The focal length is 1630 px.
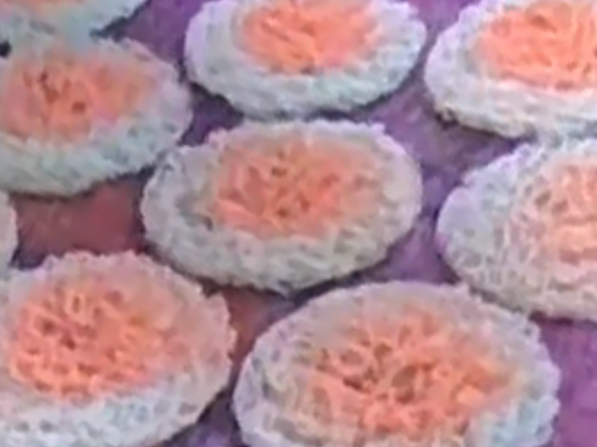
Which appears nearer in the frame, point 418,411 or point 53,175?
point 418,411

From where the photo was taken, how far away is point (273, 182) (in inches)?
19.18

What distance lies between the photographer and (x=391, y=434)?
393 mm

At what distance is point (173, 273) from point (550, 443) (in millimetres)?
121

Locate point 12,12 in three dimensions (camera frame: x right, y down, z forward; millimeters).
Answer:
(-101, -75, 578)

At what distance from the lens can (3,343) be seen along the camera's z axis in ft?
1.432

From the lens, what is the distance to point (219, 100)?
1.742 ft

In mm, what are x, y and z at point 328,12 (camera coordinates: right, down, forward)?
(10, -73, 563)

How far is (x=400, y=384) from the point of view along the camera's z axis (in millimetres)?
406

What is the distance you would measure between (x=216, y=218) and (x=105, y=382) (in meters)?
0.075

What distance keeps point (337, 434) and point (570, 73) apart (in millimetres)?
176

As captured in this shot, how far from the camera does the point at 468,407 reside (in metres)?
0.397

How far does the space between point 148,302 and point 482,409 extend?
102 millimetres

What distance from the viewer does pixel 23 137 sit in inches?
20.31

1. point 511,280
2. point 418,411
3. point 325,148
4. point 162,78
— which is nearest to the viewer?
point 418,411

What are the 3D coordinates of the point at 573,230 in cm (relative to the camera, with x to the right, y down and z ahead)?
(7.7, 0.2, 45.6)

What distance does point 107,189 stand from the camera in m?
0.507

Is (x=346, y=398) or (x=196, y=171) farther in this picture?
(x=196, y=171)

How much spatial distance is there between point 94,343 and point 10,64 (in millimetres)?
151

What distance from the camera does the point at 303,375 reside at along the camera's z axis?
0.417m

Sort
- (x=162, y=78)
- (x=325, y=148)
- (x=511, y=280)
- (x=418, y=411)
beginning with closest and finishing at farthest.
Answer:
(x=418, y=411) → (x=511, y=280) → (x=325, y=148) → (x=162, y=78)

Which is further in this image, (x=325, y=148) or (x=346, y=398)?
(x=325, y=148)

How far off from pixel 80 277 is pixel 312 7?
0.156 metres
